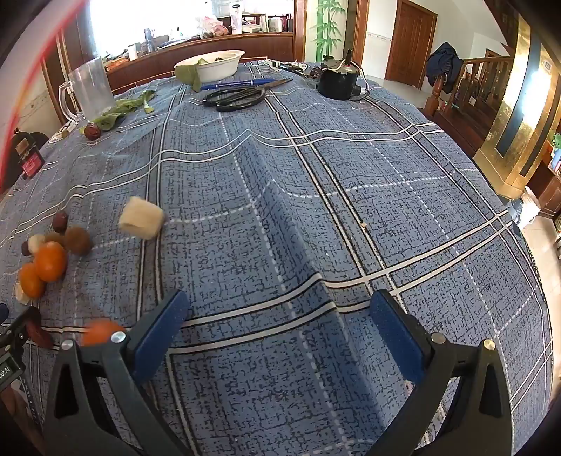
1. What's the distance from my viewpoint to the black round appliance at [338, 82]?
24.9 centimeters
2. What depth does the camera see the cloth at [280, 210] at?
13.5 centimeters
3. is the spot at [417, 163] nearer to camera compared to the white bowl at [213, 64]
yes
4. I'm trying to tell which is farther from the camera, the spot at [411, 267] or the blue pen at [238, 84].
the blue pen at [238, 84]
